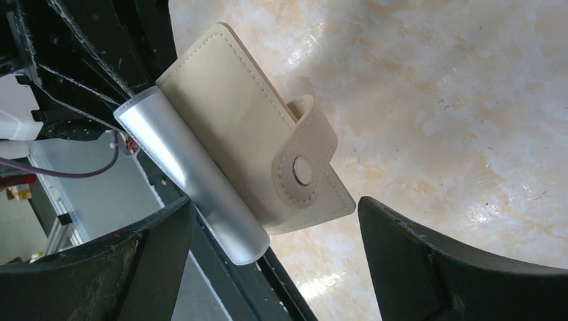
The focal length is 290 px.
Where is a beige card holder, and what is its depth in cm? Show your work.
Position in the image: (266, 138)
Edges: (197, 41), (331, 219)
Size in pixels = sqrt((331 - 197)^2 + (219 - 41)^2) = 223 px
Real size: about 10.1 cm
Depth = focal length * real size / size in pixels = 290 * 10.1 / 223 = 13.1 cm
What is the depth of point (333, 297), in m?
0.347
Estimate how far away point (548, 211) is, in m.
0.218
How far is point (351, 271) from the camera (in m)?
0.325
